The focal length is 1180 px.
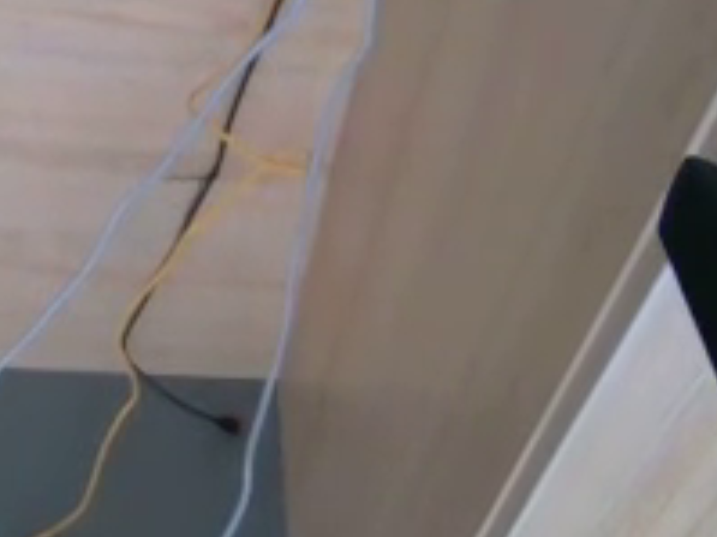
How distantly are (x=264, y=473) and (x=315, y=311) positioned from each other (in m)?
0.206

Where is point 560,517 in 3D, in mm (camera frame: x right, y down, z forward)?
(91, 118, 614)

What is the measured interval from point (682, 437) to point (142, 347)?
2.491 feet

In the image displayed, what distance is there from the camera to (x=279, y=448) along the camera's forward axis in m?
1.241

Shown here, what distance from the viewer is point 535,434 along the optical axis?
23.41 inches

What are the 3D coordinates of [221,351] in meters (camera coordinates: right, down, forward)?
(-0.140, 0.087, 1.251)

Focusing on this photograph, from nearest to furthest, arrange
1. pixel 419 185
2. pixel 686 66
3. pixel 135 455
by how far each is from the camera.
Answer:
pixel 686 66
pixel 419 185
pixel 135 455

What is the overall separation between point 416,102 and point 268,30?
19.7 centimetres

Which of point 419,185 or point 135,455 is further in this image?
point 135,455

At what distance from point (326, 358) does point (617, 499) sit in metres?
0.481

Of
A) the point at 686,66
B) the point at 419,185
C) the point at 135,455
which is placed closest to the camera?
the point at 686,66

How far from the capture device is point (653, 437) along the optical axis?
56.7cm

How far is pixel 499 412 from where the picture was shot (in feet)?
2.124

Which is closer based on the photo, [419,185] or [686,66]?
[686,66]

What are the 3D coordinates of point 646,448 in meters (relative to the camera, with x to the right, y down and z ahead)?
(0.121, 0.079, 0.572)

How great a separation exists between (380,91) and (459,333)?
10.40 inches

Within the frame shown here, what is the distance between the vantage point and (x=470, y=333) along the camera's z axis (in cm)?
69.5

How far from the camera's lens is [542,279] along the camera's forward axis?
599 millimetres

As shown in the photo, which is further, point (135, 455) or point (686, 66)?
point (135, 455)

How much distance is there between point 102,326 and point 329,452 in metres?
0.310

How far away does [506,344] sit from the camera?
640 mm

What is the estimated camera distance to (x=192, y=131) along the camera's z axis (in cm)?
103.5

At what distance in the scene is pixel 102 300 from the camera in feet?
3.885
